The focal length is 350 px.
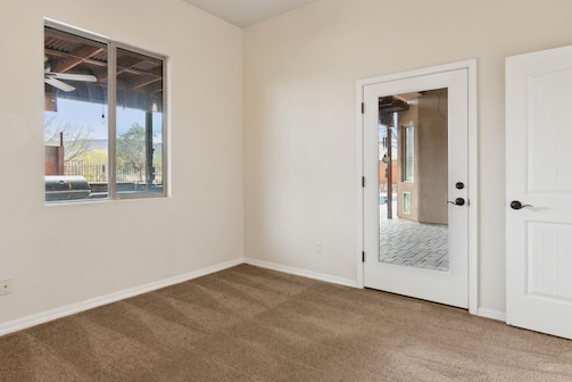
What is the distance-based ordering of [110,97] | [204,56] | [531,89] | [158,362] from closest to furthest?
[158,362], [531,89], [110,97], [204,56]

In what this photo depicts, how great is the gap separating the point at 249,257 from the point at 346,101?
7.74 feet

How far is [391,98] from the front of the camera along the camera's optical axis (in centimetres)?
356

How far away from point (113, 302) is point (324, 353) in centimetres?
203

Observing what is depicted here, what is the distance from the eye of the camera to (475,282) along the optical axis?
3184 millimetres

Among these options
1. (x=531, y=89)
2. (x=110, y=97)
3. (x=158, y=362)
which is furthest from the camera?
(x=110, y=97)

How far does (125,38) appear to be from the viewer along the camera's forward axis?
328 cm

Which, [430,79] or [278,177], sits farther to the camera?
[278,177]

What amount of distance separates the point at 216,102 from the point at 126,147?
4.27ft

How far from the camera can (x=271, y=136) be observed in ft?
14.6

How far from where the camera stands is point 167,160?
380 centimetres

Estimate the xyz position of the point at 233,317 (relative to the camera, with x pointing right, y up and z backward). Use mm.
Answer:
(-449, -1059, -2992)

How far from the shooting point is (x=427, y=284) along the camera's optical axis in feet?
11.3

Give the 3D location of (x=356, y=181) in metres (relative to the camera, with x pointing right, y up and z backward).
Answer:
(0.73, 0.11, -3.78)

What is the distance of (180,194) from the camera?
12.8 feet

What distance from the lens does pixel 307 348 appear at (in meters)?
2.51

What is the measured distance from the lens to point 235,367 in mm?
2242

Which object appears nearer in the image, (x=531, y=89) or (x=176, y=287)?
(x=531, y=89)

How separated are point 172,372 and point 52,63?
2700mm

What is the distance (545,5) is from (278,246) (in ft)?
11.2

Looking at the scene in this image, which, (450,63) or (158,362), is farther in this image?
(450,63)

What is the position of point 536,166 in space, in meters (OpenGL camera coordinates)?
(1.87, 0.19, -2.81)

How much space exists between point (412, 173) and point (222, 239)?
2.37 m
